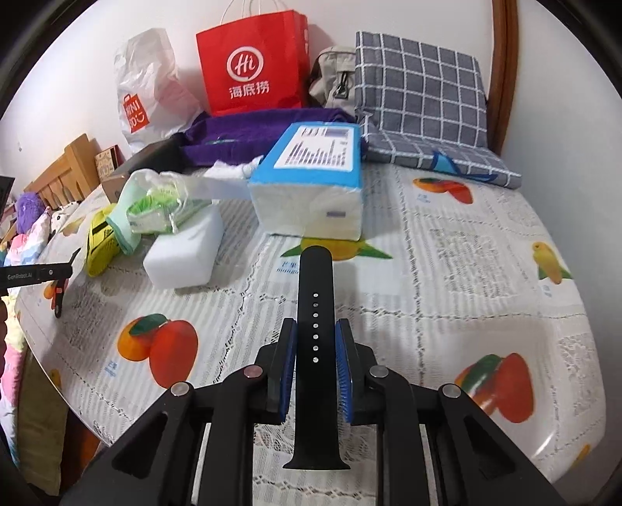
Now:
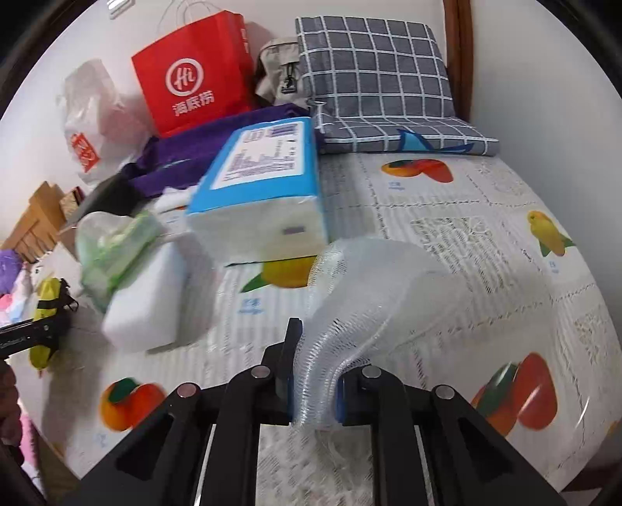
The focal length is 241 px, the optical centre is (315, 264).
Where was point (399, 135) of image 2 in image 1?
[432, 155]
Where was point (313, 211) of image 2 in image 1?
[356, 201]
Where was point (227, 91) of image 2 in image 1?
[283, 85]
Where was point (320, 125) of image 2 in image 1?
[365, 134]
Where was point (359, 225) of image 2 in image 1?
[387, 223]
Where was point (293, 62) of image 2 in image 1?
[348, 71]
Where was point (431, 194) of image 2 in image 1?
[452, 210]
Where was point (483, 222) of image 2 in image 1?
[492, 241]
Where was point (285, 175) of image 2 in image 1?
[338, 169]
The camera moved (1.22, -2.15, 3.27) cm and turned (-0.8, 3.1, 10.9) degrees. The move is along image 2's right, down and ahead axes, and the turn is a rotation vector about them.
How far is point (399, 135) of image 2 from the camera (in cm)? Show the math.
In image 1: (432, 155)
Lens distortion: too large to triangulate
Estimated depth: about 25.0 cm
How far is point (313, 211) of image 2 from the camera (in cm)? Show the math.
In image 1: (356, 201)
Lens distortion: small
Corrected for the turn = (356, 201) rotated by (0.8, -3.1, -10.9) degrees = (330, 192)
Shift in y = 192 - 211 = -19 px
Pixels from centre = 192 - 264 = -72 px
Depth = (focal length * move down - pixels from centre * move ahead) / shift = (241 * (-2.15) - (-72) * 3.27) / (-19) = (-518.15 - (-235.44)) / (-19) = -282.71 / (-19) = 14.9 cm
